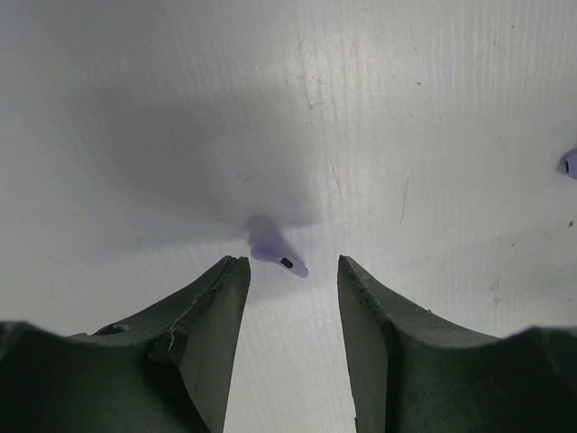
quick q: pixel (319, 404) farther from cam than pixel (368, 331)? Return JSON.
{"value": true}
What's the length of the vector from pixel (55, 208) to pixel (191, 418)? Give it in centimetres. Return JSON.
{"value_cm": 11.2}
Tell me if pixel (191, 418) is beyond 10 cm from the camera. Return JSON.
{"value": false}
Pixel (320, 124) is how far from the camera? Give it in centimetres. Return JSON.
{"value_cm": 14.9}
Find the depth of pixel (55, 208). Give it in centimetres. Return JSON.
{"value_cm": 14.6}
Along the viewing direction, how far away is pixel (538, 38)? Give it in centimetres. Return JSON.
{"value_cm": 14.8}
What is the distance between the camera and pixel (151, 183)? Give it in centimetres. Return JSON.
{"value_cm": 14.8}
